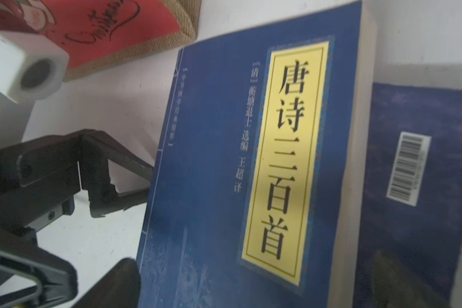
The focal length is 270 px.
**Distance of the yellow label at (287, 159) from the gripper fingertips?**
About 0.045 m

